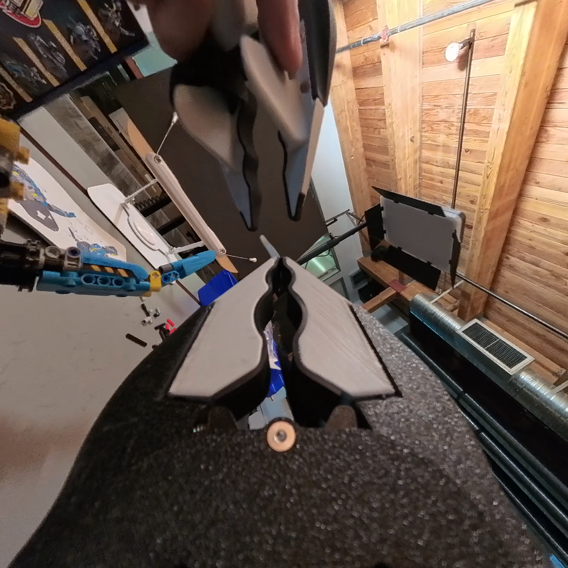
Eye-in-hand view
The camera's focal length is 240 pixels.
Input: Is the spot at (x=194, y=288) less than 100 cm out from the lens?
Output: Yes
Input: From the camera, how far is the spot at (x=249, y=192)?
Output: It's 15.4 cm away.
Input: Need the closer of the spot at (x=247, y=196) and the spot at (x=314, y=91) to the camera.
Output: The spot at (x=314, y=91) is in front.
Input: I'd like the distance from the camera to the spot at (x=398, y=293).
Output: Around 475.7 cm.
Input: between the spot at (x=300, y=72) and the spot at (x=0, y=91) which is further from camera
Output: The spot at (x=0, y=91) is deeper.
